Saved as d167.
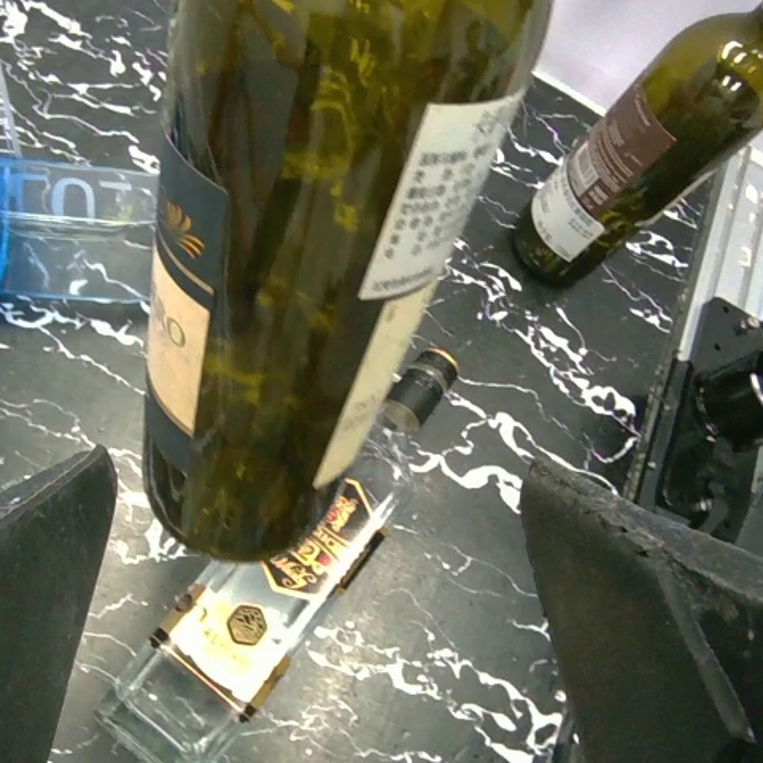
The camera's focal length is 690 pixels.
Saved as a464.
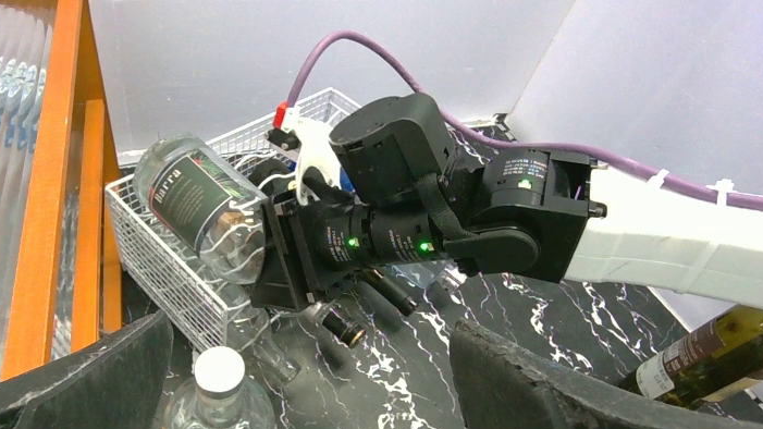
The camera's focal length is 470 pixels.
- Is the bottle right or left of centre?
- Left
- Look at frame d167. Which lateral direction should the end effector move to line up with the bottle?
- Right
